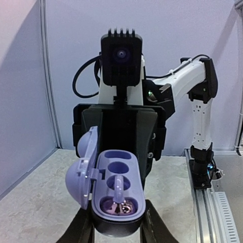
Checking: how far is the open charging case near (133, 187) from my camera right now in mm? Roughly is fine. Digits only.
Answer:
85
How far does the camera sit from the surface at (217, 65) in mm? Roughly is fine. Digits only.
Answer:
684
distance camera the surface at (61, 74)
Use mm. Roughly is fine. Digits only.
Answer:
876
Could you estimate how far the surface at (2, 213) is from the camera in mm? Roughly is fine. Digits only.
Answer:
454
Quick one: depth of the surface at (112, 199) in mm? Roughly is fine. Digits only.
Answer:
79
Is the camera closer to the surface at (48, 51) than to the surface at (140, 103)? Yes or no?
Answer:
No.
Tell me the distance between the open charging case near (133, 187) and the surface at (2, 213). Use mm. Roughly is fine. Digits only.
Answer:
643
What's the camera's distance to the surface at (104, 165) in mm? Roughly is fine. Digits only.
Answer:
99
